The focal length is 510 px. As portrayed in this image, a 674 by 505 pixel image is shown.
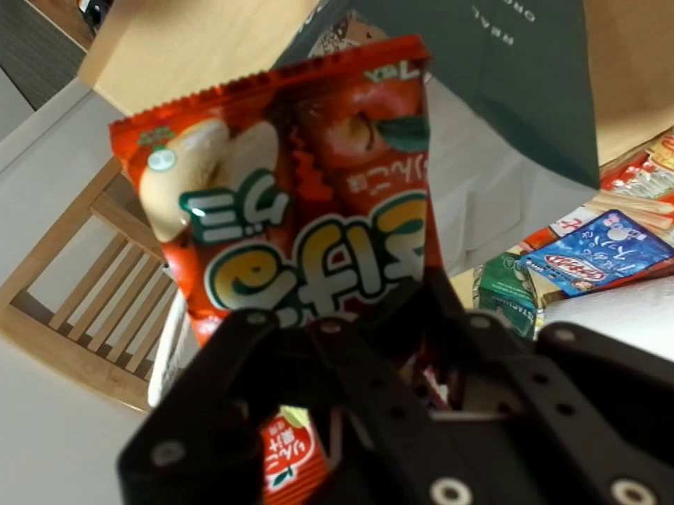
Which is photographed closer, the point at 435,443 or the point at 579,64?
the point at 435,443

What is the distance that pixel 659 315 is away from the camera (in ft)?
1.660

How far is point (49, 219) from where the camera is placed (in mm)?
1120

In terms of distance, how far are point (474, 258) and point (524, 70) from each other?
0.281ft

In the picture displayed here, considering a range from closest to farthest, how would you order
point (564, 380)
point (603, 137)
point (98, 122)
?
point (564, 380) < point (603, 137) < point (98, 122)

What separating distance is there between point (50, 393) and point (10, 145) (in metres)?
0.565

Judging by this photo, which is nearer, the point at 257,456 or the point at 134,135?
the point at 257,456

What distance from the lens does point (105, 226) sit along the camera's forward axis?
1203 mm

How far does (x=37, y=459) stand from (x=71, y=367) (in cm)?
17.8

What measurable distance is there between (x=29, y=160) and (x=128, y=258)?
0.304 metres

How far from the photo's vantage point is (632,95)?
0.423 meters

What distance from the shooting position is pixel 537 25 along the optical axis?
0.236 metres

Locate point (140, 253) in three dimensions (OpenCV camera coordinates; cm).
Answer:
(-47.1, 0.3, 122.7)

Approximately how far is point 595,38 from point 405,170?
342 mm

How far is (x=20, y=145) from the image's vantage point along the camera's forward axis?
3.803 feet

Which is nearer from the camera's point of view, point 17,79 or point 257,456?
point 257,456

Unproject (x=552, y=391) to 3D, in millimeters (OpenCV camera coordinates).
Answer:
(39, 25, 95)

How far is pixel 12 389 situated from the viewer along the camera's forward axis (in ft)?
3.229

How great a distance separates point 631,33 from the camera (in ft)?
1.279

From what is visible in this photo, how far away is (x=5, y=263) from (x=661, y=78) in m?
1.141

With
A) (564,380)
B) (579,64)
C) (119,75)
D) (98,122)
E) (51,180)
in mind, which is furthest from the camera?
(98,122)

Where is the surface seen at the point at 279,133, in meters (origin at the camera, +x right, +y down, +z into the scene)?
(-0.015, -0.031, 0.135)

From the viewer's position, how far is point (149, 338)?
45.86 inches
